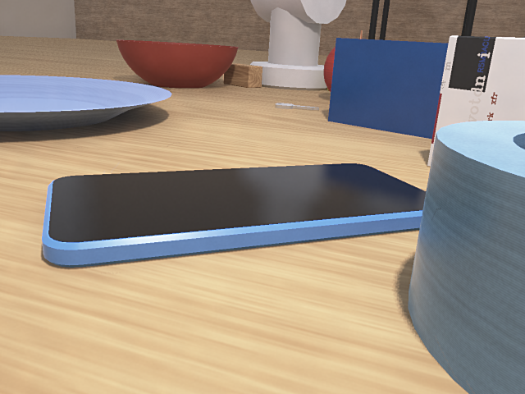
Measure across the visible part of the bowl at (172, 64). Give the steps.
True size ~ 13.7 cm
Edges: (126, 62), (228, 68)
Size in the image = sqrt((228 - 126)**2 + (68 - 62)**2) = 102 px
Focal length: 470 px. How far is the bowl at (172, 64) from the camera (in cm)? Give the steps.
Distance = focal length * true size / size in the image = 470 * 13.7 / 102 = 63.1 cm
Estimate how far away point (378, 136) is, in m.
0.384
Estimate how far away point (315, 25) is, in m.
0.729
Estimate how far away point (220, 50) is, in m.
0.619
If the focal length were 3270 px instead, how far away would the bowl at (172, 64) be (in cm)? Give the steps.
Distance = focal length * true size / size in the image = 3270 * 13.7 / 102 = 439.2 cm
